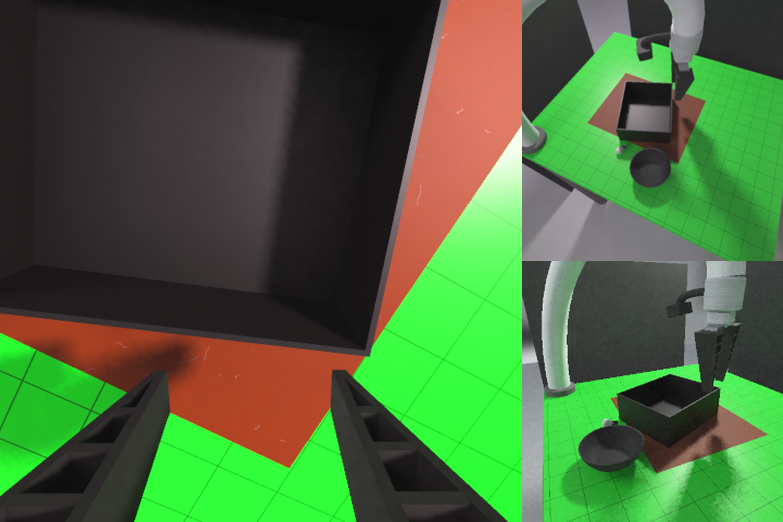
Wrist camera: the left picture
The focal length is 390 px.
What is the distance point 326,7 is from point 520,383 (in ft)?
0.840

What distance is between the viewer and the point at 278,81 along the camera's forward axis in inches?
8.15

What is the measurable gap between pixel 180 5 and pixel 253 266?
0.142 m

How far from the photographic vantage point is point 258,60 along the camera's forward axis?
8.04 inches

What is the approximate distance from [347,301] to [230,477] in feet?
0.507

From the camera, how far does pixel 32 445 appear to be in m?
0.257

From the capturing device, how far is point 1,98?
0.586ft

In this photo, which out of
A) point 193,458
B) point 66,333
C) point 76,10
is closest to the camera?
point 76,10

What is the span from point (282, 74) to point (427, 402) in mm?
224

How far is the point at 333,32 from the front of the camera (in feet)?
0.663

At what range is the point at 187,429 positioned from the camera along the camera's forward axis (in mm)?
258

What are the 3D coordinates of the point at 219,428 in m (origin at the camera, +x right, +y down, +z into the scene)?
(-0.027, 0.111, 0.258)

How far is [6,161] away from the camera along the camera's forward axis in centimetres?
18.8

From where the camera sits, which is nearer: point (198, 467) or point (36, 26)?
point (36, 26)

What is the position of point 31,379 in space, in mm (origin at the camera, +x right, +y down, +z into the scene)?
(-145, 75, 247)

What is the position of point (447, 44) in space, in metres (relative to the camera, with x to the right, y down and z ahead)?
(0.101, -0.116, 0.208)

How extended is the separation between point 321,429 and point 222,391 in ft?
0.238

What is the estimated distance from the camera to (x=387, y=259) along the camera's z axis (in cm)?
16.4

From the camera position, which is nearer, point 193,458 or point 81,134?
point 81,134

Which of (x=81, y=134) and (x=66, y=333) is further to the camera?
(x=66, y=333)

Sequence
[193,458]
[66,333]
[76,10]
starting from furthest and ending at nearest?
[193,458]
[66,333]
[76,10]

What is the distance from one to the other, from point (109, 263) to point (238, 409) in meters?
0.124

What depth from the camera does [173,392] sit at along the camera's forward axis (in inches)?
9.88
